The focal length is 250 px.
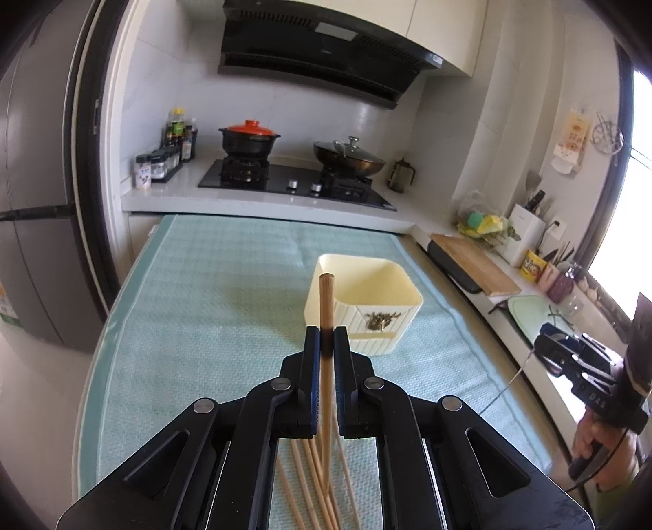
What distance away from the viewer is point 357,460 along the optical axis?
0.263 metres

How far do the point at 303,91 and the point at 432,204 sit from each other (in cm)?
84.1

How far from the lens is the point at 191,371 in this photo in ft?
1.035

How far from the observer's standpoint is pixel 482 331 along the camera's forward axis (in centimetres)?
56.2

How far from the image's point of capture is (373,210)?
91.1cm

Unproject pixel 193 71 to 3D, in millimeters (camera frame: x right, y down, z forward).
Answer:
(-612, -934, 784)

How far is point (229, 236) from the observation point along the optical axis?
633 mm

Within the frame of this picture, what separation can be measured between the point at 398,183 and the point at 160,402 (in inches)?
54.46

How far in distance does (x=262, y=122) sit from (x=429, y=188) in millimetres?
884

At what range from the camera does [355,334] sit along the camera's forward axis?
376 mm

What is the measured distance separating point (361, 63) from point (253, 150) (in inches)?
25.10

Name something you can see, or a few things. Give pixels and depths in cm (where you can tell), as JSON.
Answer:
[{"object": "cream utensil holder", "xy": [379, 294], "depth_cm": 47.1}, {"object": "wooden chopstick", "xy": [326, 310]}, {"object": "teal mat", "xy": [212, 310], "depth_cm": 42.4}]

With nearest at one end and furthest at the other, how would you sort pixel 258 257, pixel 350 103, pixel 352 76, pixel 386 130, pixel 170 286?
pixel 170 286 < pixel 258 257 < pixel 352 76 < pixel 350 103 < pixel 386 130

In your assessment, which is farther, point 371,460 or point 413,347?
point 413,347

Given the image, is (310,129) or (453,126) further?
(310,129)

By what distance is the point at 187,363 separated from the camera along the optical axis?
0.324 metres

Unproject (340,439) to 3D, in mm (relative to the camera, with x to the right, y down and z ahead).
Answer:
(20, 213, 265)

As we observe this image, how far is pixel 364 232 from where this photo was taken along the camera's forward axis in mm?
838
